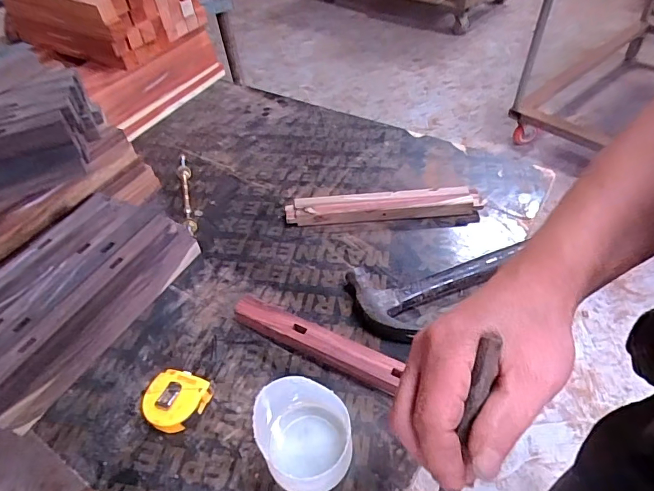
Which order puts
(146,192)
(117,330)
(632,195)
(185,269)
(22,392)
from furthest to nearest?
(146,192)
(185,269)
(117,330)
(22,392)
(632,195)

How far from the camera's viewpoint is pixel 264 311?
57.8 cm

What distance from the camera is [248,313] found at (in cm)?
57.9

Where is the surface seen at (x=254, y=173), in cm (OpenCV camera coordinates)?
(-13.4, -13.3, 81.8)

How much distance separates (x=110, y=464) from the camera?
49.1 cm

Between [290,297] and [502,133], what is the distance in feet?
5.688

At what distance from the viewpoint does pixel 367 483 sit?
466mm

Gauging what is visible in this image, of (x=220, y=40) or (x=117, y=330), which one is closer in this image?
(x=117, y=330)

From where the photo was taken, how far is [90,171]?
2.099 feet

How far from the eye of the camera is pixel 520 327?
232 mm

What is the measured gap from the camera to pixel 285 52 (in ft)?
8.290

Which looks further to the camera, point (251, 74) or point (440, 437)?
point (251, 74)

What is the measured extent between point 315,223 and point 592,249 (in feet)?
1.575

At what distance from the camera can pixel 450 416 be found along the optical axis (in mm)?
222

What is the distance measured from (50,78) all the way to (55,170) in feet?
0.414

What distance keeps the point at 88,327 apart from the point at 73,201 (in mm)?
214

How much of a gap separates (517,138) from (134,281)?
1.768m

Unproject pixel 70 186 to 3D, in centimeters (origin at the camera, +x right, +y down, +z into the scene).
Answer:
(-36.5, -8.4, 62.4)

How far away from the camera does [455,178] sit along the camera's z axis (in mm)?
775

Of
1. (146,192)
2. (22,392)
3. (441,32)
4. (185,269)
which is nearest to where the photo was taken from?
(22,392)

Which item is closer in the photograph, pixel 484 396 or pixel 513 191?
pixel 484 396

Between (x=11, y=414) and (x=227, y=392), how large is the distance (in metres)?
0.238

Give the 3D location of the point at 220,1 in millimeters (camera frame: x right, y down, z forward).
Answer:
(-335, -766, 1386)
